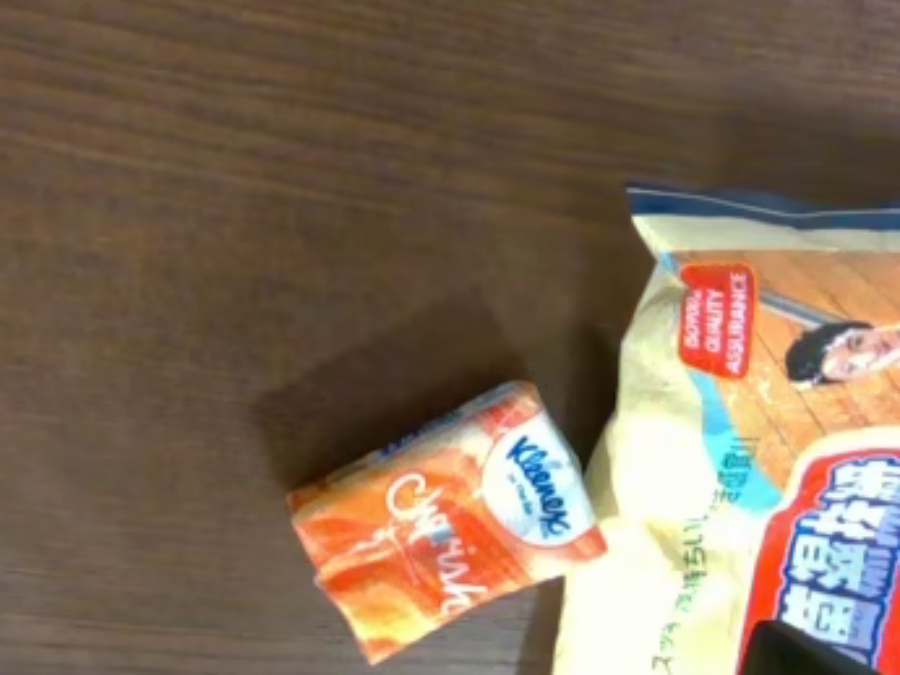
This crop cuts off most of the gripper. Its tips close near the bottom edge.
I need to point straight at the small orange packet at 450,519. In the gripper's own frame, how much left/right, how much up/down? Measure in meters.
The gripper should go 0.033 m to the right and 0.063 m down.
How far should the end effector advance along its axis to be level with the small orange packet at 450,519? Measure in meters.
Roughly 0.116 m ahead of the tips.
